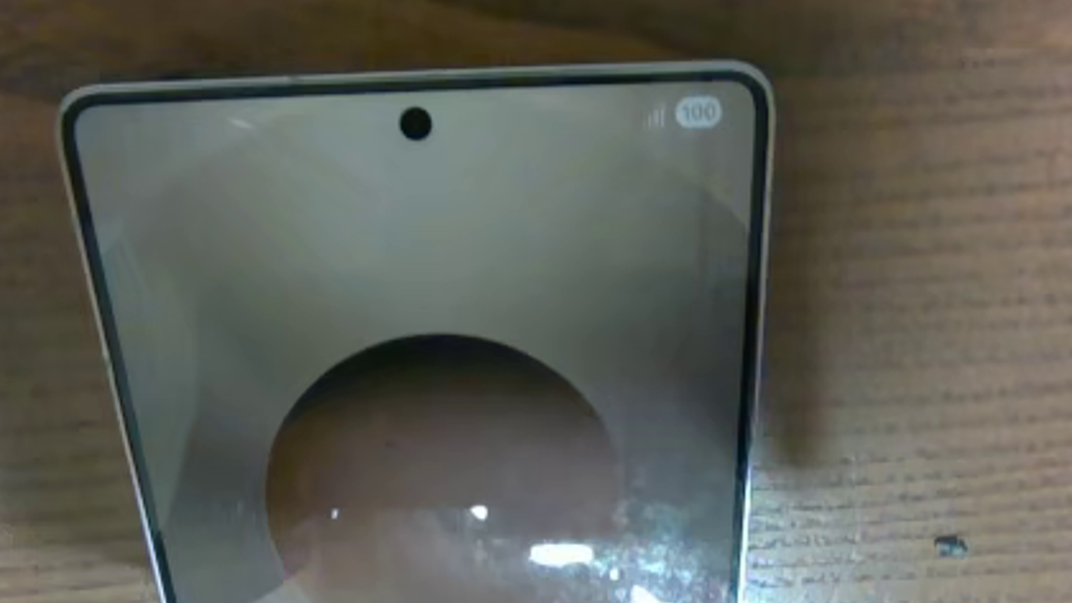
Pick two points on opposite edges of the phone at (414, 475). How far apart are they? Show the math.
Real size ≈ 7.8 cm
Edge pixels: (134, 475), (749, 475)
Size in the image = 749 - 134 = 615 px
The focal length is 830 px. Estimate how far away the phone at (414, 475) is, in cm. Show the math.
Depth = focal length * real size / size in the image = 830 * 7.8 / 615 = 10.5 cm
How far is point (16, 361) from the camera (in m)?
0.106
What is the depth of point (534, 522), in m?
0.108
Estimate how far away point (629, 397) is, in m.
0.103
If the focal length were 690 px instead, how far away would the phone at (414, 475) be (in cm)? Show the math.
Depth = focal length * real size / size in the image = 690 * 7.8 / 615 = 8.8 cm
